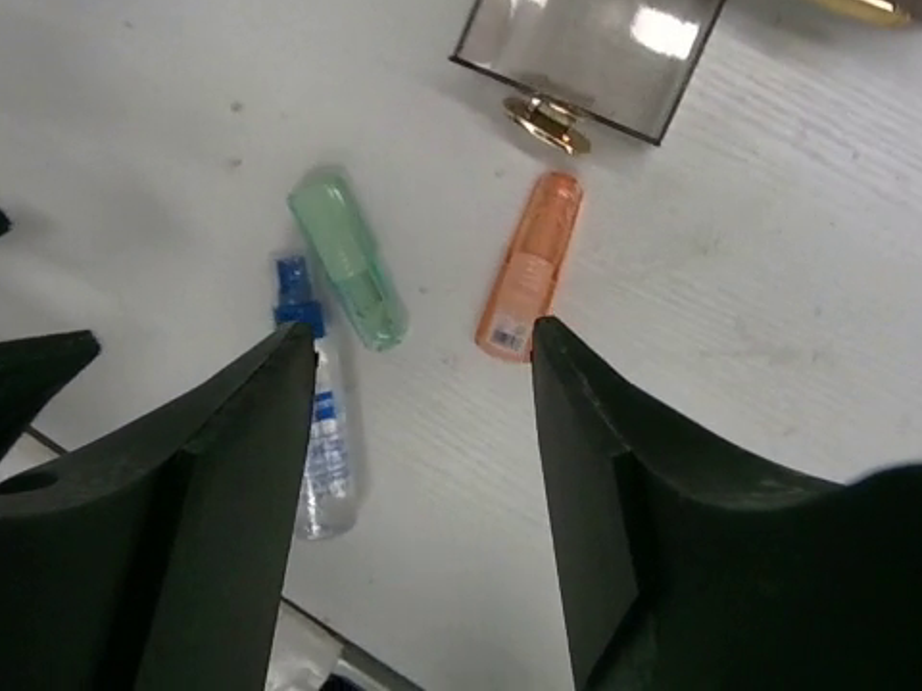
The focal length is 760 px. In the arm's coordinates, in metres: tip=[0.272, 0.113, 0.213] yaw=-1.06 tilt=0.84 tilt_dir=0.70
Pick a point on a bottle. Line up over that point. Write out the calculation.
Bottle: at (525, 286)
Spot straight below the gripper: (528, 259)
Gap right in the image ≈ -0.002 m
Gap up in the image ≈ -0.012 m
Image right, in the arm's axes = (cos(yaw), sin(yaw)) = (cos(-1.06), sin(-1.06)) = (0.489, -0.872)
Image up, in the arm's axes = (-sin(yaw), cos(yaw)) = (0.872, 0.489)
Move = gap right * image right + gap up * image up = -0.002 * (0.489, -0.872) + (-0.012) * (0.872, 0.489) = (-0.011, -0.004) m
Goal = tip + move = (0.272, 0.113) + (-0.011, -0.004) = (0.261, 0.109) m
Distance to move = sqrt((-0.011)^2 + (-0.004)^2) = 0.012 m
Already lined up (within 0.02 m)? 0.012 < 0.02, so yes
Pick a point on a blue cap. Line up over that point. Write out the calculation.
Blue cap: at (298, 277)
Spot straight below the gripper: (528, 259)
Gap right in the image ≈ -0.103 m
Gap up in the image ≈ -0.008 m
Image right, in the arm's axes = (cos(yaw), sin(yaw)) = (cos(-1.06), sin(-1.06)) = (0.489, -0.872)
Image up, in the arm's axes = (-sin(yaw), cos(yaw)) = (0.872, 0.489)
Move = gap right * image right + gap up * image up = -0.103 * (0.489, -0.872) + (-0.008) * (0.872, 0.489) = (-0.057, 0.086) m
Goal = tip + move = (0.272, 0.113) + (-0.057, 0.086) = (0.215, 0.199) m
Distance to move = sqrt((-0.057)^2 + 0.086^2) = 0.103 m
Already lined up (within 0.02 m)? 0.103 >= 0.02, so no
